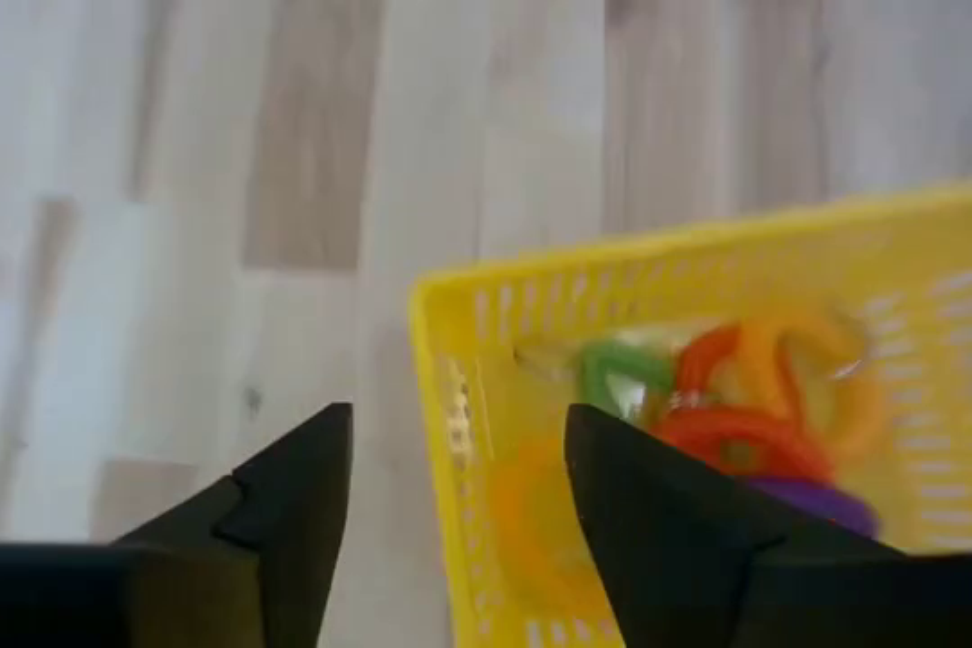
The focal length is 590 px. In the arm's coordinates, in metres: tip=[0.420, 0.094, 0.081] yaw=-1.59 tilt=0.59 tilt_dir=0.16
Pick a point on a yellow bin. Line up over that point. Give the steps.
Yellow bin: at (881, 254)
Going straight down, the gripper lands at: (467, 439)
Offset right in the image ≈ 0.120 m
Offset up in the image ≈ 0.051 m
Image right, in the arm's axes = (cos(yaw), sin(yaw)) = (cos(-1.59), sin(-1.59)) = (-0.019, -1.000)
Image up, in the arm's axes = (-sin(yaw), cos(yaw)) = (1.000, -0.019)
Move = offset right × image right + offset up × image up = 0.120 × (-0.019, -1.000) + 0.051 × (1.000, -0.019) = (0.049, -0.121) m
New position = tip + move = (0.420, 0.094) + (0.049, -0.121) = (0.469, -0.027) m
Distance to move = √(0.049² + (-0.121)²) = 0.131 m
Already lined up (within 0.02 m)? 0.131 ≥ 0.02, so no
